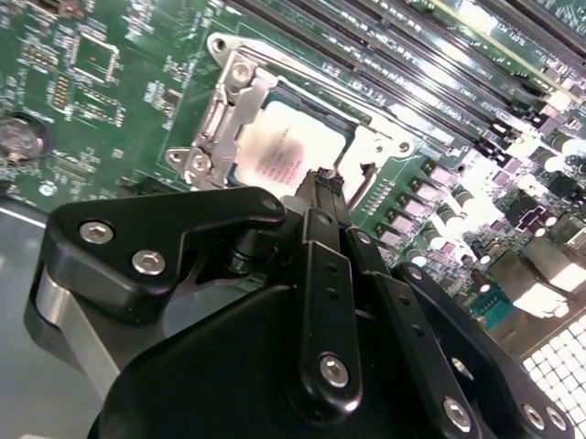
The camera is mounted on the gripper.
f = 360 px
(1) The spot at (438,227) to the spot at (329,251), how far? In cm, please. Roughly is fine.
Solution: Somewhere around 12 centimeters.
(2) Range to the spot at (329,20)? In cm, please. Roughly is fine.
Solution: Close to 14 centimeters.
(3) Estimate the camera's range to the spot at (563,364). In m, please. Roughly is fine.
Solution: It's roughly 0.18 meters from the lens.
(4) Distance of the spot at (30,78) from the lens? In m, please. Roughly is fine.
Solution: It's 0.16 meters away.
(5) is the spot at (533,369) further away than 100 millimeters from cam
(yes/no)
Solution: Yes
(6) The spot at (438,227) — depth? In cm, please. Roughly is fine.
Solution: The camera is 19 centimeters from the spot at (438,227).
